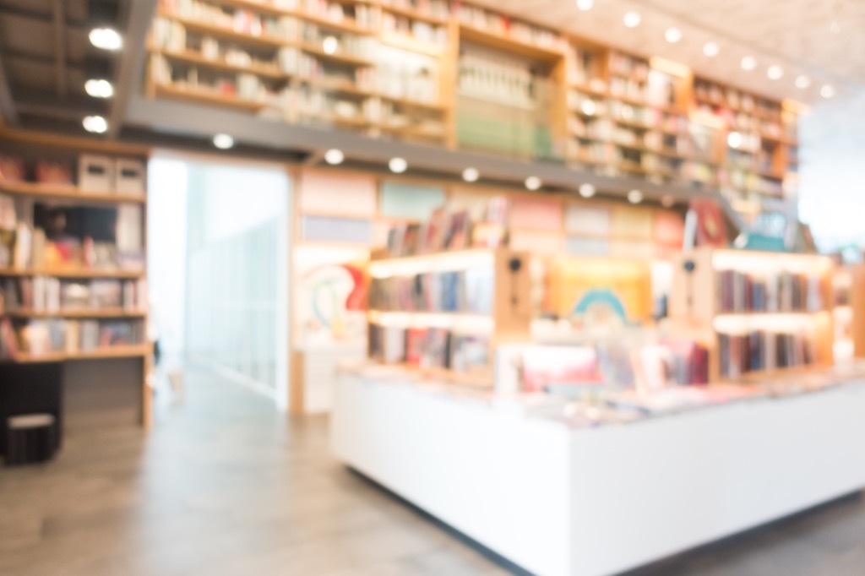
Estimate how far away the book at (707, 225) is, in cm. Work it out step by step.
Edge pixels: (709, 199), (709, 246)
Actual size ≈ 29.1 cm
Apparent size = 246 - 199 = 47 px
Focal length ≈ 570 px
Depth = focal length · actual size / apparent size = 570 · 29.1 / 47 = 352.9 cm
